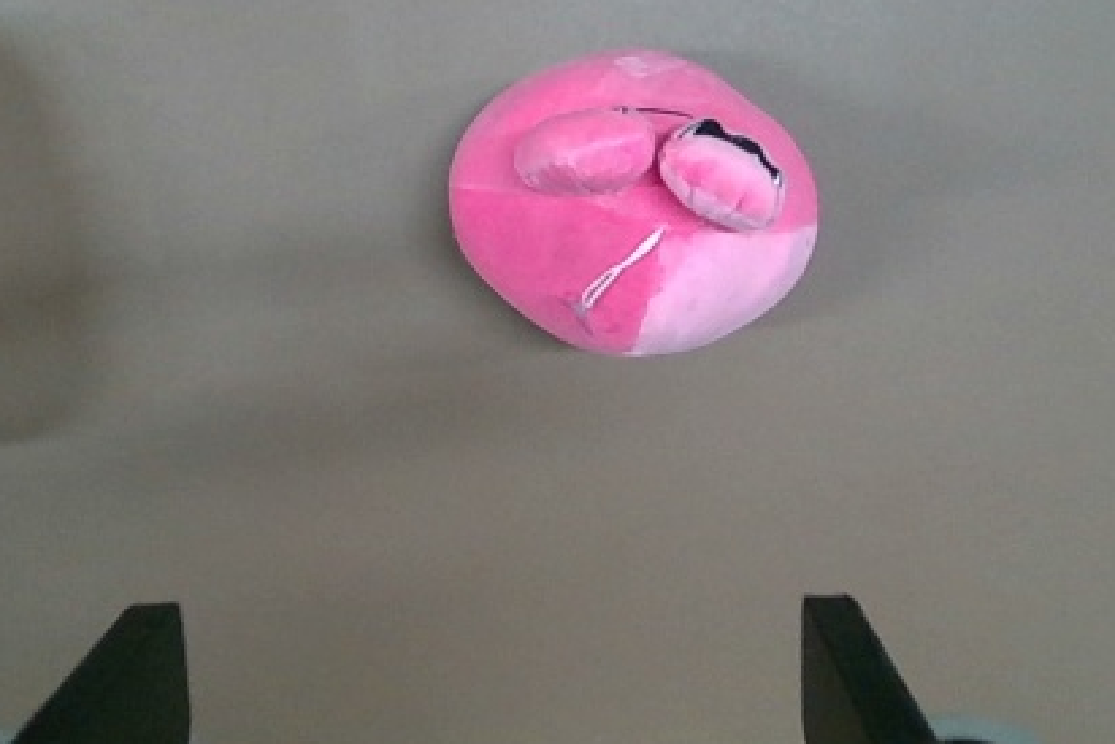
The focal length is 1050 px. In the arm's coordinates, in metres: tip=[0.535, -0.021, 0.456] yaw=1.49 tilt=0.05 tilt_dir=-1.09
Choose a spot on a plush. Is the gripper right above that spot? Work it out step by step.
Plush: at (631, 204)
Where the gripper would land: (566, 263)
Gap right in the picture: about 0.031 m
Gap up in the picture: about 0.030 m
Picture right, in the arm's axes = (cos(yaw), sin(yaw)) = (cos(1.49), sin(1.49)) = (0.081, 0.997)
Picture up, in the arm's axes = (-sin(yaw), cos(yaw)) = (-0.997, 0.081)
Move = gap right * picture right + gap up * picture up = 0.031 * (0.081, 0.997) + 0.030 * (-0.997, 0.081) = (-0.027, 0.033) m
New position = tip + move = (0.535, -0.021) + (-0.027, 0.033) = (0.508, 0.012) m
Length of the move = sqrt((-0.027)^2 + 0.033^2) = 0.043 m
Lined up (within 0.02 m)? 0.043 >= 0.02, so no
